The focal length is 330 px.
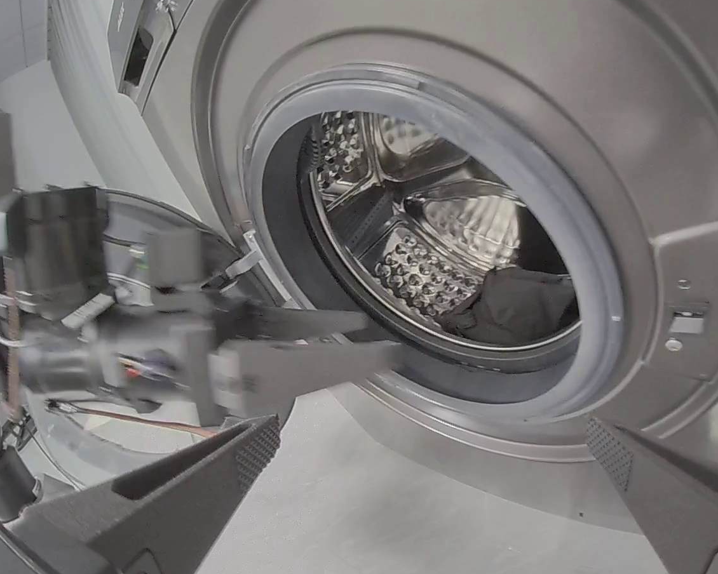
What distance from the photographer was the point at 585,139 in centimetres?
9.9

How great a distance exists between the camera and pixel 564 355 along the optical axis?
24.8 centimetres

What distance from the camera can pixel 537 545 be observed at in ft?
1.27

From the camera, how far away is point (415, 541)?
1.617 feet

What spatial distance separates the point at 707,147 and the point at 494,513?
0.59 m

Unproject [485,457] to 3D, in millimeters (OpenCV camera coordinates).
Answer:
(148, 215, 366)

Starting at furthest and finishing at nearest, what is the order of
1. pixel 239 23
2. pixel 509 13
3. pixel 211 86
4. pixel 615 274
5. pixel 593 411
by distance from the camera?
pixel 211 86 → pixel 593 411 → pixel 239 23 → pixel 615 274 → pixel 509 13

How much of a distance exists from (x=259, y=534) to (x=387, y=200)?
752mm

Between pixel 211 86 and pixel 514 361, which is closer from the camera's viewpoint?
pixel 211 86

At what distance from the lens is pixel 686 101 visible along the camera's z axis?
0.204 ft

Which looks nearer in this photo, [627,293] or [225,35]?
[627,293]

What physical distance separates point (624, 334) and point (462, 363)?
236 millimetres

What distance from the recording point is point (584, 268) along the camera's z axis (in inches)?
5.19

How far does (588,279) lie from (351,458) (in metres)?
0.69

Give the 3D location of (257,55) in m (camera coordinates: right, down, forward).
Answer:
(-0.070, -0.143, 0.180)

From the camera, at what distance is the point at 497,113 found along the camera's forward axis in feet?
0.38

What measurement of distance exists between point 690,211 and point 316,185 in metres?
0.33

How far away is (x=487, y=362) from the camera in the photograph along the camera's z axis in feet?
1.12

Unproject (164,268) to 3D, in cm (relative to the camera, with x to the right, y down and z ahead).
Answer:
(-10.9, -0.8, 17.6)

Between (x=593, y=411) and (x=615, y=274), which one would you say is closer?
(x=615, y=274)

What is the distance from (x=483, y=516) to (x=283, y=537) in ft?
1.35

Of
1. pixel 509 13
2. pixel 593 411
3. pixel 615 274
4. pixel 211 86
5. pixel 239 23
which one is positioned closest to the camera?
pixel 509 13

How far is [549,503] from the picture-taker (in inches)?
14.80
